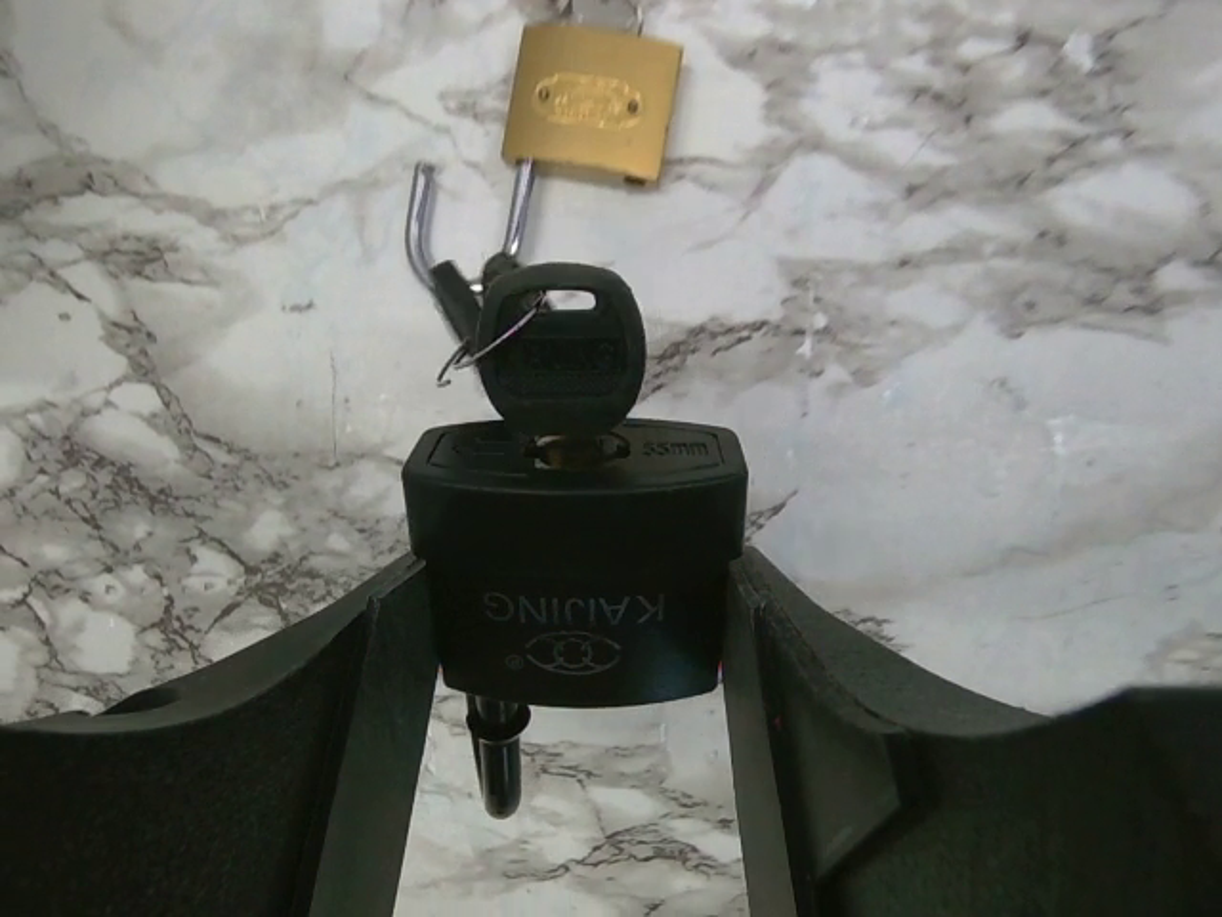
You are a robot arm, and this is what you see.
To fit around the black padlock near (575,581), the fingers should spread 5.1 centimeters.
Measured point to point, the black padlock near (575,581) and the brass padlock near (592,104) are 15.2 centimeters apart.
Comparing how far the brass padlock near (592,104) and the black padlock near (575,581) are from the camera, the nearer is the black padlock.
